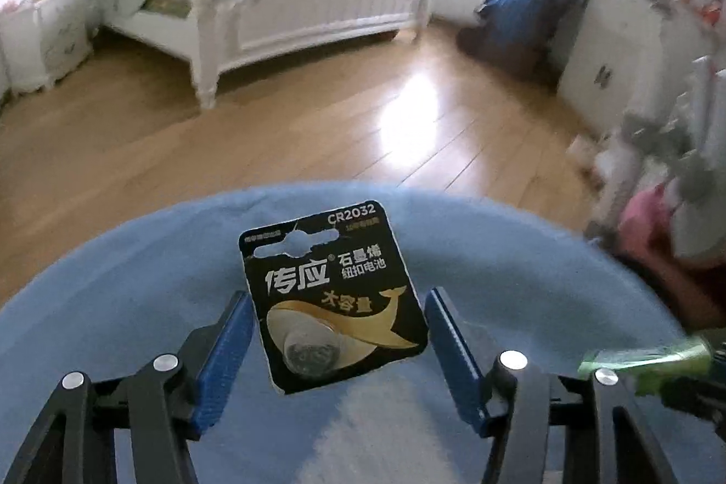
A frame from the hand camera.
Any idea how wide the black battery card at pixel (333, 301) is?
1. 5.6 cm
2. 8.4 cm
1.
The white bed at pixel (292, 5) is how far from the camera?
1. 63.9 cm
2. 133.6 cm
2.
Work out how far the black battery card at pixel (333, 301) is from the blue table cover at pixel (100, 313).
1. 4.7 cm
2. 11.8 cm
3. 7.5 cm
2.
